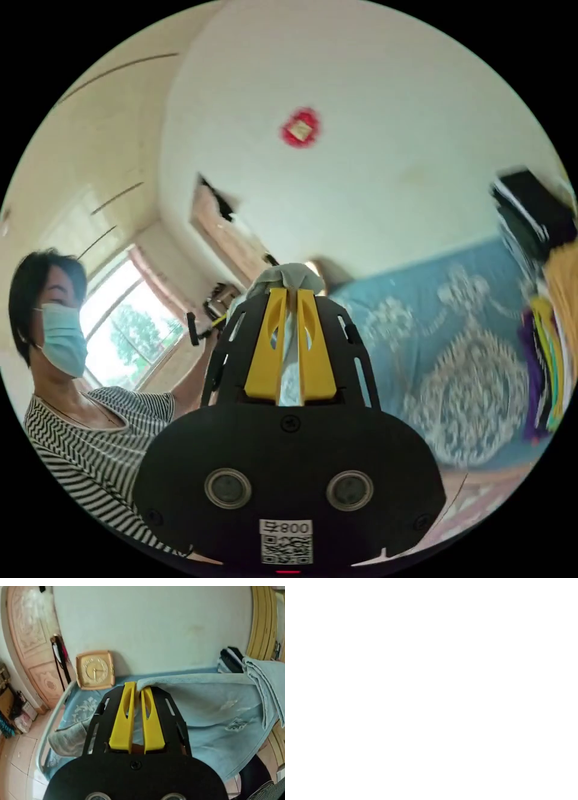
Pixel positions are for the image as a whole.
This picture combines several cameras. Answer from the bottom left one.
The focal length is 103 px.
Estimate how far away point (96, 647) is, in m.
1.069
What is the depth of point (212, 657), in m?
1.284
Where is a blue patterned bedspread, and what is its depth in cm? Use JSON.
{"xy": [79, 708], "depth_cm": 92.4}
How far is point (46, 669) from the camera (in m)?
1.244
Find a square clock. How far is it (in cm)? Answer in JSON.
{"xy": [95, 670], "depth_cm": 112.1}
